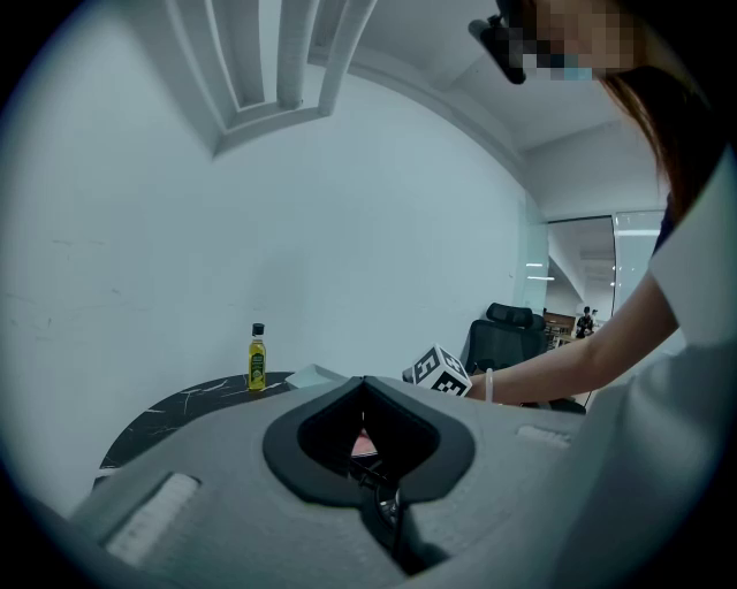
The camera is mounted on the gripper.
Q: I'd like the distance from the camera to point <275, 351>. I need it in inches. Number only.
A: 31.0
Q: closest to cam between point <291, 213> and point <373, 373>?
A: point <291, 213>
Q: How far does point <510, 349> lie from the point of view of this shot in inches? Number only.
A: 39.7
